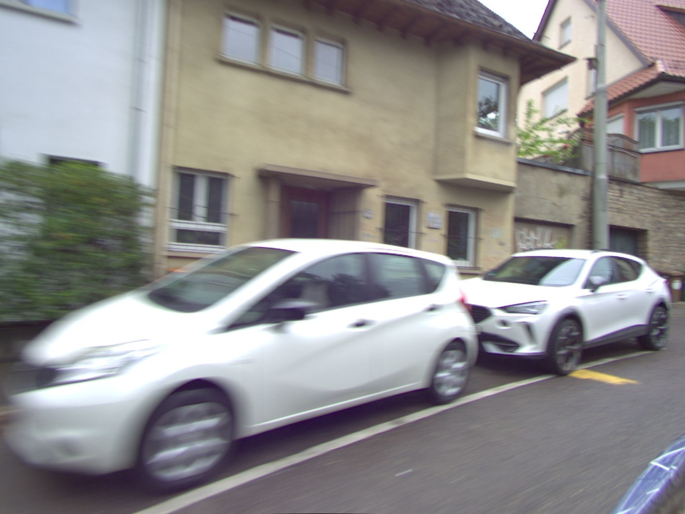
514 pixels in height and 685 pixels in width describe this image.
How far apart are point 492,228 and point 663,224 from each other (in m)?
7.40

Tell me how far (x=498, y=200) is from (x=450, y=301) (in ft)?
22.2

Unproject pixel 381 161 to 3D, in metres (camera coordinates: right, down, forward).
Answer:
(0.78, -1.89, 8.76)

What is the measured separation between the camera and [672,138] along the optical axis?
45.7 ft

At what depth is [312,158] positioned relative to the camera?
8.09 meters

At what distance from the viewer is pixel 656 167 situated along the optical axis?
13.7 metres

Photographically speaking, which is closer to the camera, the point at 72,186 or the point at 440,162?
the point at 72,186

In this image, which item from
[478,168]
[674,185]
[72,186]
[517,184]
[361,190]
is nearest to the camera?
[72,186]

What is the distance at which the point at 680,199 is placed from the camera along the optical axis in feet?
45.5

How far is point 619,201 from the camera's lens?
42.3 ft

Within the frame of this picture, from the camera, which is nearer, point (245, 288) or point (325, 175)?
point (245, 288)

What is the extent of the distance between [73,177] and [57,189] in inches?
12.9

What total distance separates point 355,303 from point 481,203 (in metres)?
6.06

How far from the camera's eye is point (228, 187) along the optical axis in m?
7.58

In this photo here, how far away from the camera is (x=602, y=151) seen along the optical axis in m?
12.2

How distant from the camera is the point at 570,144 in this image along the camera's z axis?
12605 mm

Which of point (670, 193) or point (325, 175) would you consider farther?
point (670, 193)

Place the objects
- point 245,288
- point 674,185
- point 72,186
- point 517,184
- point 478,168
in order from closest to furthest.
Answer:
point 245,288, point 72,186, point 478,168, point 517,184, point 674,185

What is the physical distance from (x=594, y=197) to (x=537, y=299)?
8.92 m

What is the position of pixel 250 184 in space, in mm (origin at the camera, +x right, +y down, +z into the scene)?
(-1673, -1261, 7591)

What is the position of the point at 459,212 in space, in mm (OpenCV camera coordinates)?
(3127, -1149, 11597)

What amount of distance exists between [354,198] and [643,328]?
16.3 ft

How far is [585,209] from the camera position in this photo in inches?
480
